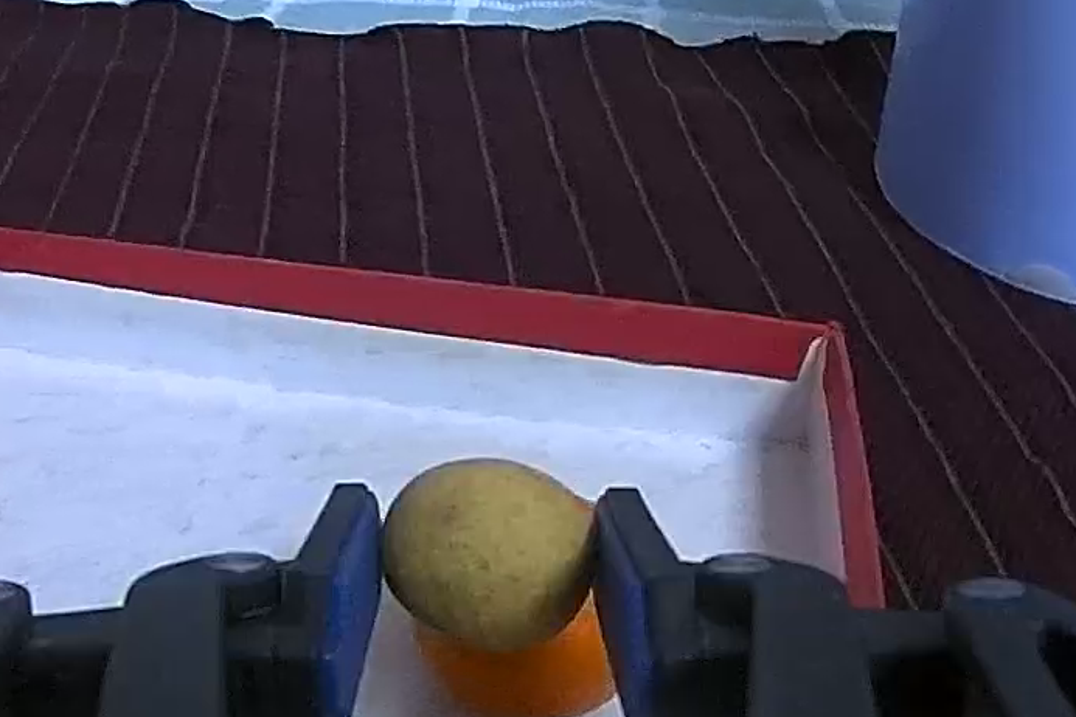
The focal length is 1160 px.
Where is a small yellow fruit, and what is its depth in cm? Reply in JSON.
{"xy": [486, 550], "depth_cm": 13.0}
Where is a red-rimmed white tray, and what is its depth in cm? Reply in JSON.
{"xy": [79, 410], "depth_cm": 27.5}
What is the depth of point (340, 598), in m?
0.107
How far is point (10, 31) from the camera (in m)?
0.514
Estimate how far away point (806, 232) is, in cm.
36.1
